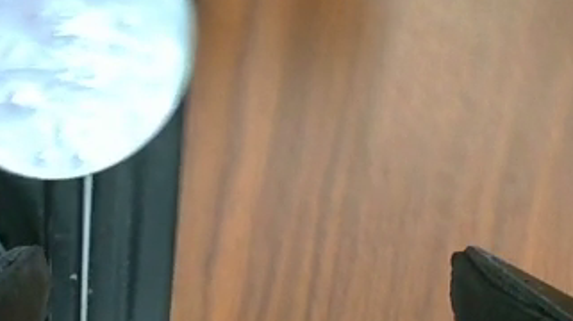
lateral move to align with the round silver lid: left: 2.3in
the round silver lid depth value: 8.1in
